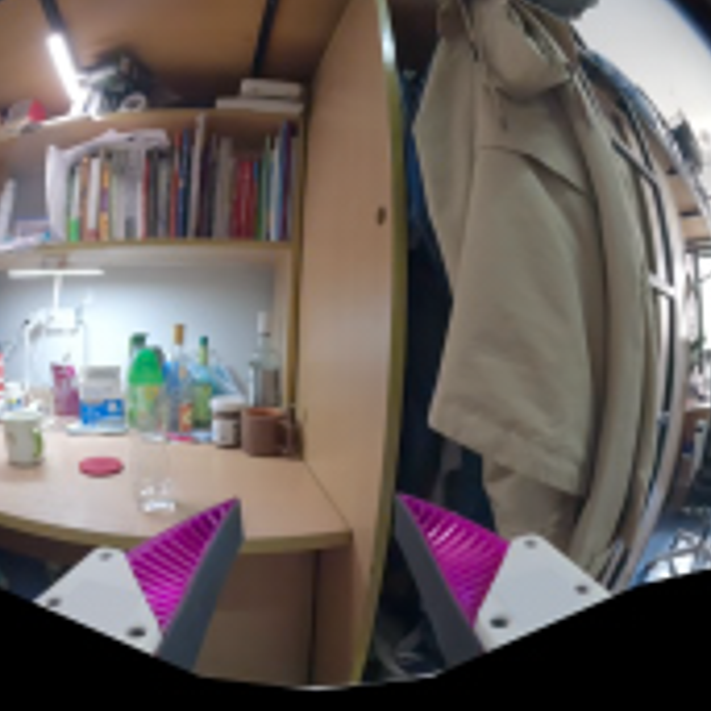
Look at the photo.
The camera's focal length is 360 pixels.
**What distance is the cup at (22,438) from the camera at? Answer in m. Answer in JSON.**
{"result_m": 0.430}

**How far do you reckon point (430,251) is from the pale wooden desk at (39,501)? Answer in m. Answer in JSON.**
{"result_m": 0.627}

**How much farther away does point (343,251) sit than the beige coat at (550,209)? Answer in m. Answer in JSON.**
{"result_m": 0.288}

